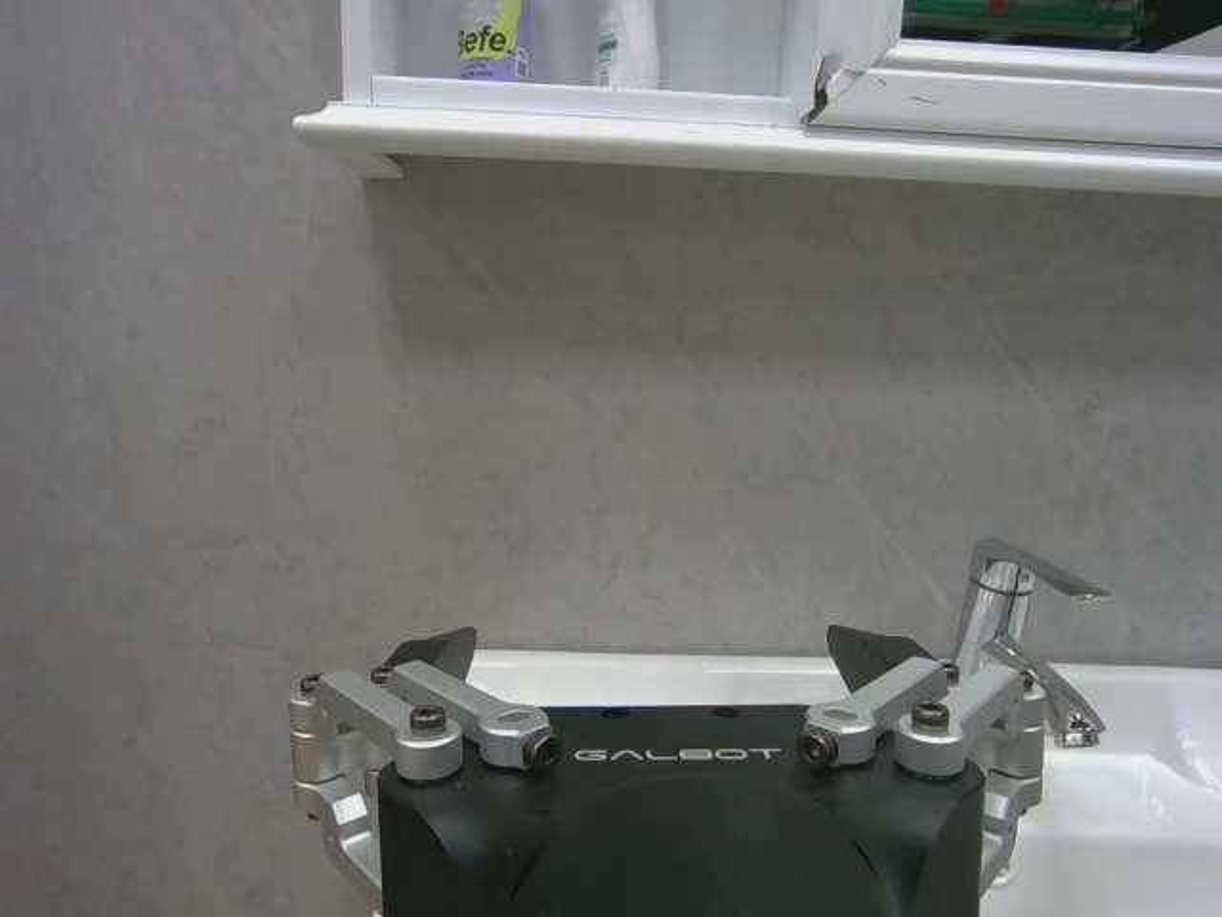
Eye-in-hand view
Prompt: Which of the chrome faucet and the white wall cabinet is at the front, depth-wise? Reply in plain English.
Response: Should be the white wall cabinet.

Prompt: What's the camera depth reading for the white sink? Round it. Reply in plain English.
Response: I'd say 54 centimetres.

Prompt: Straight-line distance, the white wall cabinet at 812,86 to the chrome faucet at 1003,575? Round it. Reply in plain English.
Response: 34 centimetres

